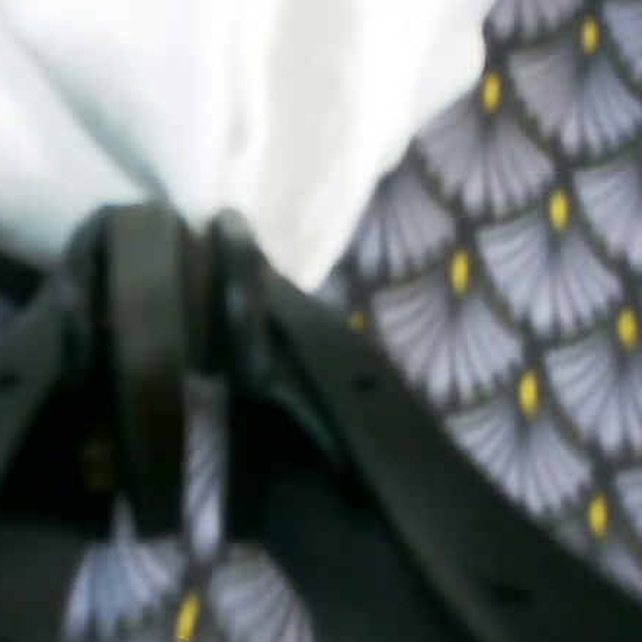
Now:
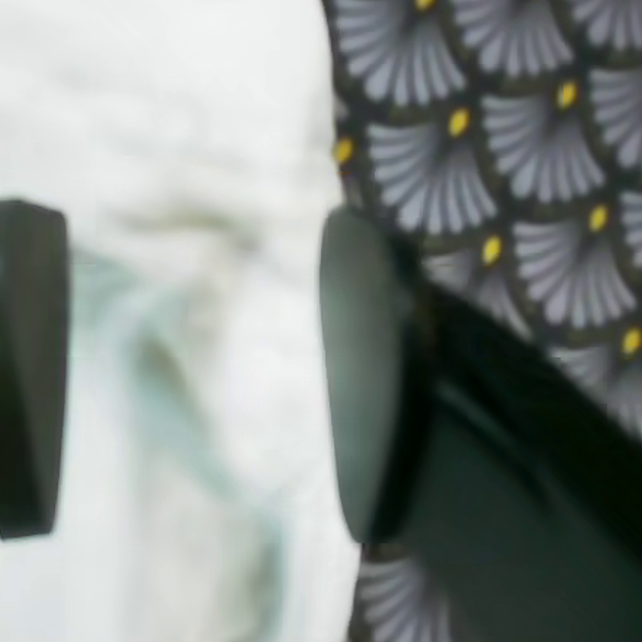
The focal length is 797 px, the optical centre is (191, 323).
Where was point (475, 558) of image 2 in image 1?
on the gripper
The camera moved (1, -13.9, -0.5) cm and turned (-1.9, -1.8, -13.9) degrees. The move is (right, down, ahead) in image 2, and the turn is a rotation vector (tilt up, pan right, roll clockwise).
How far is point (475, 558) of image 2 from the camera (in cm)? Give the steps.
In image 1: it moves with the camera, so can't triangulate
Estimated depth ~ 8.0 cm
